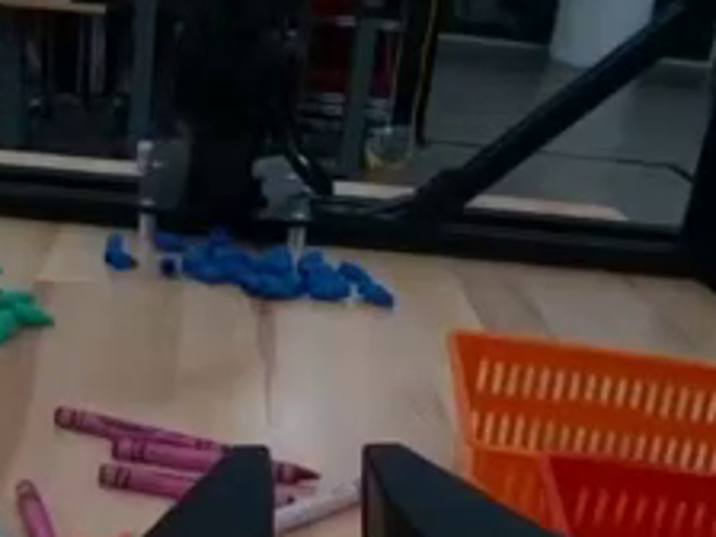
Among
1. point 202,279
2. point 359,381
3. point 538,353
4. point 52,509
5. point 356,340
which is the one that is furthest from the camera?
point 202,279

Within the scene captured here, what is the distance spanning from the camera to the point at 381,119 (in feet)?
12.083

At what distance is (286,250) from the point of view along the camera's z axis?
71.1cm

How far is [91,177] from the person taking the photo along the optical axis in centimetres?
78.9

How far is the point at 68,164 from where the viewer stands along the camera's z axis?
834mm

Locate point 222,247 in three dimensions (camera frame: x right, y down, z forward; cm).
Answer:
(-9.2, -1.4, 69.1)

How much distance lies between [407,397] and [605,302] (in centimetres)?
23.7

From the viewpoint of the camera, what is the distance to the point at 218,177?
28.62 inches

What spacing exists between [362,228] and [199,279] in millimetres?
151

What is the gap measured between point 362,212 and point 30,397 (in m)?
0.338

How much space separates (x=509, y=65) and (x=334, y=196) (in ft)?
14.978

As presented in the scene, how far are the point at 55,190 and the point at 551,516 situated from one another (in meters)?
0.508

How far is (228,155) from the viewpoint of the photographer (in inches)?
28.61

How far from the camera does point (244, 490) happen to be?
0.298ft

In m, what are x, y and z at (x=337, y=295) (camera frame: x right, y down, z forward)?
(-0.015, 0.018, 0.665)

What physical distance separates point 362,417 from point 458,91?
4.221 m

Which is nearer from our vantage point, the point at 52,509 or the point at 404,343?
the point at 52,509

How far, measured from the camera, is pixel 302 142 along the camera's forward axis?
763 mm

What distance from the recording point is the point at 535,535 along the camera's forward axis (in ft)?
0.273

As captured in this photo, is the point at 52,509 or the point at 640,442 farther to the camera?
the point at 640,442

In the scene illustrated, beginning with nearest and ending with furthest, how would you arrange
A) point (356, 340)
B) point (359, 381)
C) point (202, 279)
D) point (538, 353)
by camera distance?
point (538, 353)
point (359, 381)
point (356, 340)
point (202, 279)

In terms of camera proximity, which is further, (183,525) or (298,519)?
(298,519)

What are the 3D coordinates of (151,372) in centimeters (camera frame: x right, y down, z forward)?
(-10.8, 5.4, 53.1)
